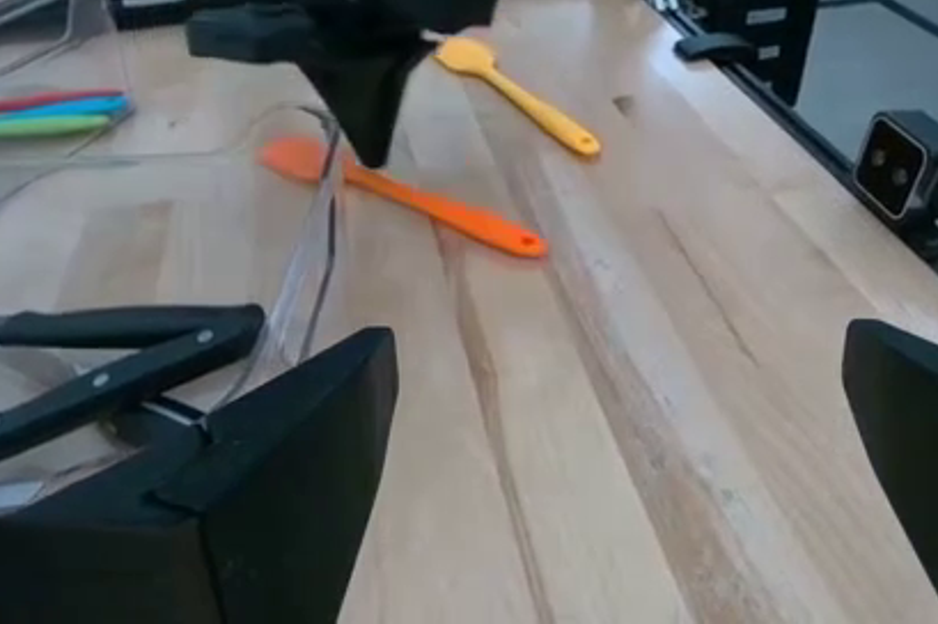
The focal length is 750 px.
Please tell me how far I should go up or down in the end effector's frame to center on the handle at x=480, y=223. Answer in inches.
The up/down offset of the handle at x=480, y=223 from the tool axis, in the gripper frame, is 3.1 inches down.
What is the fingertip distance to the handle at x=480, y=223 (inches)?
The gap from the gripper tips to the handle at x=480, y=223 is around 11.2 inches.
